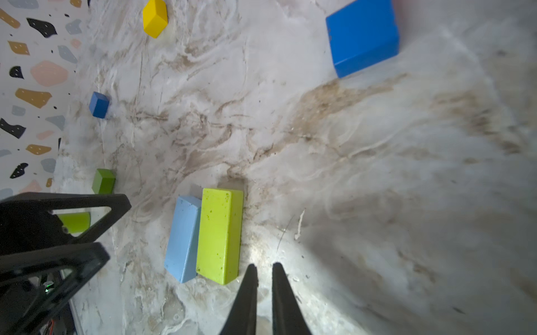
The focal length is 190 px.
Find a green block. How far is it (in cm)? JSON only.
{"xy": [105, 178], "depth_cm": 26.1}
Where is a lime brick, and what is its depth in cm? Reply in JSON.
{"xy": [221, 220], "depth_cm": 13.3}
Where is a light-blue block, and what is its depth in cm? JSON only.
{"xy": [181, 253], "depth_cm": 15.3}
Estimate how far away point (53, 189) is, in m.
0.46
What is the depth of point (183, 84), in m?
0.20
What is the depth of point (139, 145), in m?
0.24
